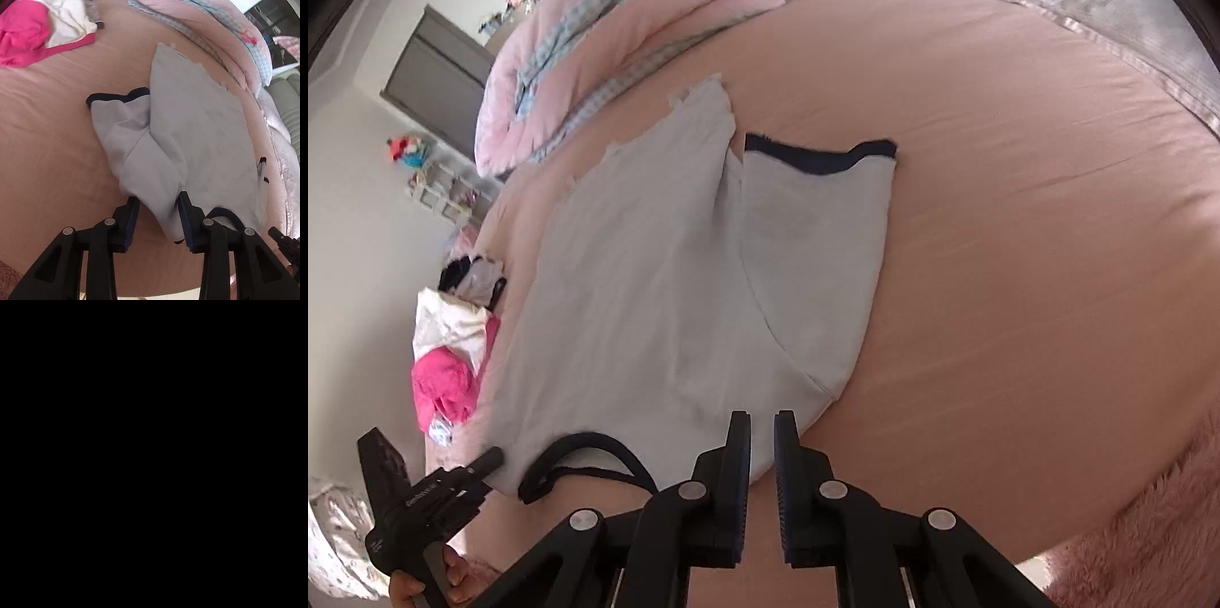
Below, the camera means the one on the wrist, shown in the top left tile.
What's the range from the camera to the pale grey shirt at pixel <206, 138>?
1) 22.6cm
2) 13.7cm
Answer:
1
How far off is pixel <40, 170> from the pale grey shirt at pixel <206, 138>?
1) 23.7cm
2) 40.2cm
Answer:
1
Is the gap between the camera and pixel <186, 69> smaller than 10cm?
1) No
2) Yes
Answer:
1
